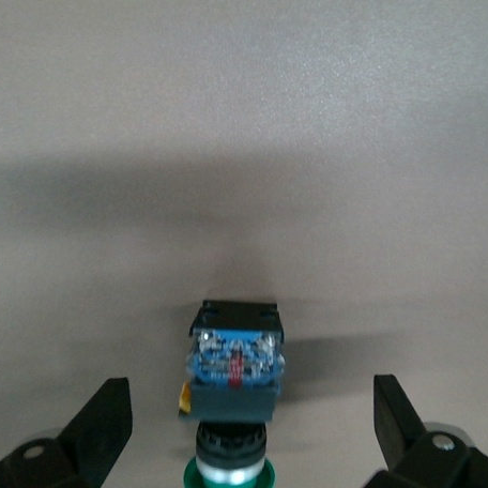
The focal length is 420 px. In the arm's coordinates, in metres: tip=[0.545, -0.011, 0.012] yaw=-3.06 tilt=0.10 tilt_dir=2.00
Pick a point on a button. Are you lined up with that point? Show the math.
Button: at (233, 375)
Going straight down, the gripper lands at: (252, 383)
Error right in the picture ≈ -0.007 m
Error up in the picture ≈ 0.008 m
Picture right, in the arm's axes = (cos(yaw), sin(yaw)) = (cos(-3.06), sin(-3.06)) = (-0.997, -0.082)
Picture up, in the arm's axes = (-sin(yaw), cos(yaw)) = (0.082, -0.997)
Move = error right * picture right + error up * picture up = -0.007 * (-0.997, -0.082) + 0.008 * (0.082, -0.997) = (0.008, -0.007) m
New position = tip + move = (0.545, -0.011) + (0.008, -0.007) = (0.553, -0.018) m
Distance to move = sqrt(0.008^2 + (-0.007)^2) = 0.011 m
Lined up (within 0.02 m)? 0.011 < 0.02, so yes
